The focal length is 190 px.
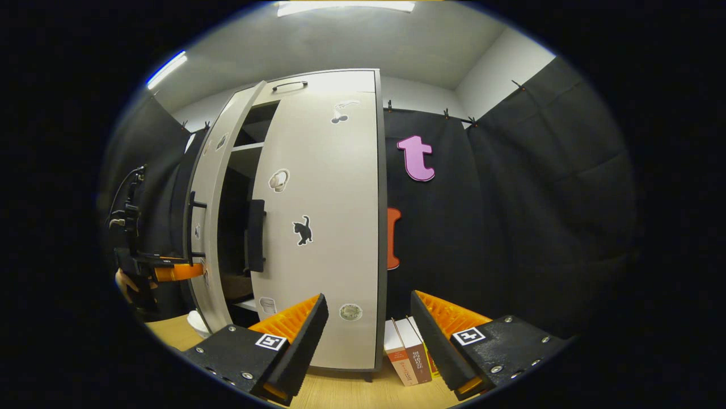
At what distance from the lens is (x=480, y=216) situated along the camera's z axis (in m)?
0.89

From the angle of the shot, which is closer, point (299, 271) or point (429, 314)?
point (429, 314)

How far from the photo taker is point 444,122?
42.25 inches

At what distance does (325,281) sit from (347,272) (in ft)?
0.14

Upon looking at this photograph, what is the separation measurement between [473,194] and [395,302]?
80.9 cm

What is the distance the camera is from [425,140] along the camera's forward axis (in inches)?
40.29

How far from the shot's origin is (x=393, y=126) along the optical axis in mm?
1037

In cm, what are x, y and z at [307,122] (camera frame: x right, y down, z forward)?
(-12.5, -21.5, 34.7)

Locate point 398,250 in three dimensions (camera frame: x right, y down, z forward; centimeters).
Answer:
(17.3, 23.9, 88.3)

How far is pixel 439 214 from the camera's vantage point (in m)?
0.91

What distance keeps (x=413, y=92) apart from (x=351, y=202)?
210.2 centimetres

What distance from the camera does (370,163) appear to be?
1.083 feet

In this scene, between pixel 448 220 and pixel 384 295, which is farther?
pixel 448 220

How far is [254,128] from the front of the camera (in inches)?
22.99

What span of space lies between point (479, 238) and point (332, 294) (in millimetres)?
915

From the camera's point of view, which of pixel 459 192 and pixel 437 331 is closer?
pixel 437 331

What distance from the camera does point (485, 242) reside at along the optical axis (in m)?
0.86
